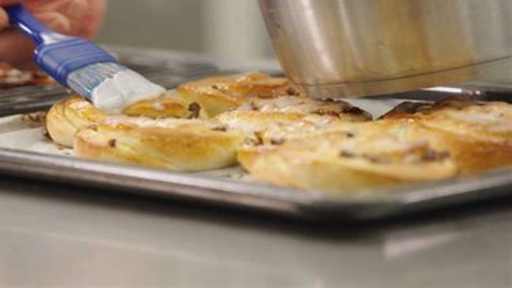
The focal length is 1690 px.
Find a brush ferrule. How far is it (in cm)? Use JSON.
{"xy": [69, 57], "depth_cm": 109.5}
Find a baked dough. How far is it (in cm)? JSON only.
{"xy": [353, 157], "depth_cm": 84.2}
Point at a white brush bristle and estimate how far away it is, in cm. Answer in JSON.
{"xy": [112, 87], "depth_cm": 104.5}
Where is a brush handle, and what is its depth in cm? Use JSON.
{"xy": [12, 11], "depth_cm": 121.6}
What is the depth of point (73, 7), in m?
1.30
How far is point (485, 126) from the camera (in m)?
0.90
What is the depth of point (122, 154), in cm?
94.4
